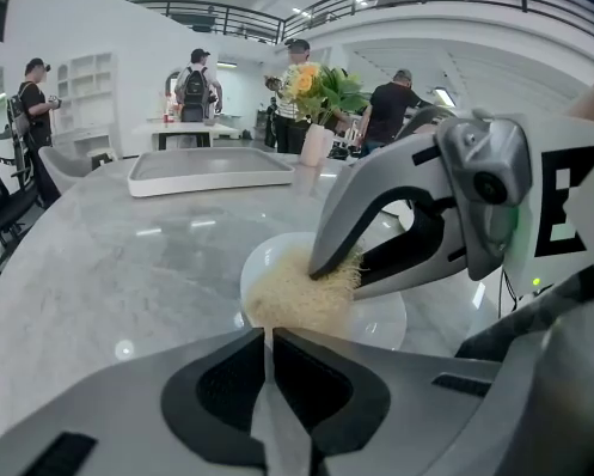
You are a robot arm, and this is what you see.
Input: What distance separates the plate at column 386, row 323 from the scrubber at column 294, row 294, in cm? No need to be exact.
Output: ~10cm
Input: Please tell me the depth of the scrubber at column 294, row 294 as seen from the camera. Report lengths in cm. No need to be exact.
Output: ~12cm
Input: Is the gap between the camera and the point at column 177, row 165 smaller than 20cm? (yes/no)
Output: No
Input: Is the plate at column 386, row 323 nearer than 37cm to the camera or not? (yes/no)
Output: Yes
